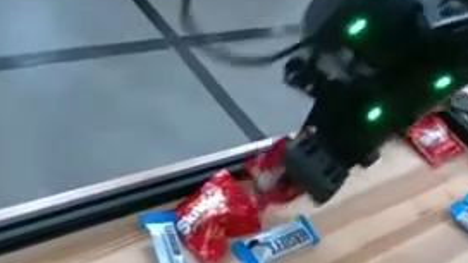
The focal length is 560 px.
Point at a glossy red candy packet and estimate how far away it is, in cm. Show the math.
Pixel: (217, 212)
Edge pixels: (195, 193), (233, 237)
Span in pixels = √((233 - 195)² + (237 - 193)²) = 58 px
Real span ≈ 5.6 cm
Depth = focal length × real span / span in pixels = 560 × 5.6 / 58 = 54.1 cm
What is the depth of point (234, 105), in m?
2.186
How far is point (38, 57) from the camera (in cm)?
200.4
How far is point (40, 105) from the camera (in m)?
1.838
